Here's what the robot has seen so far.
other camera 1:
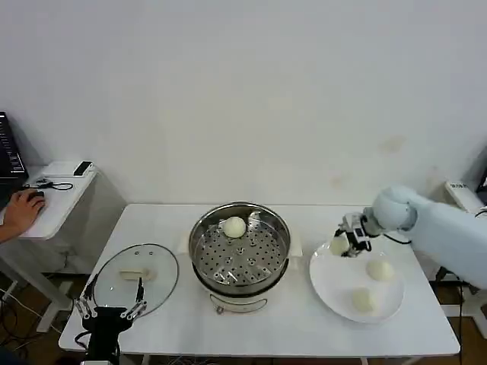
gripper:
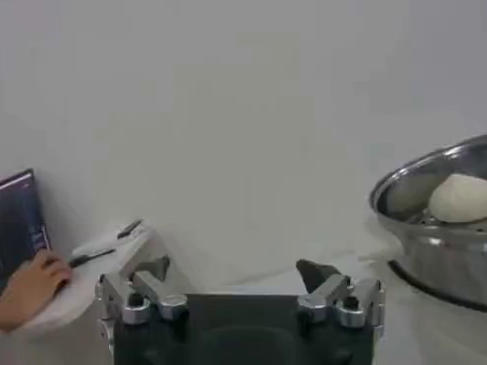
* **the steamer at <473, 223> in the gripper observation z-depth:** 410 mm
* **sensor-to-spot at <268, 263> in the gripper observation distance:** 794 mm
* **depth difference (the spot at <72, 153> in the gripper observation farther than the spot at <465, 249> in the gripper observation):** 500 mm
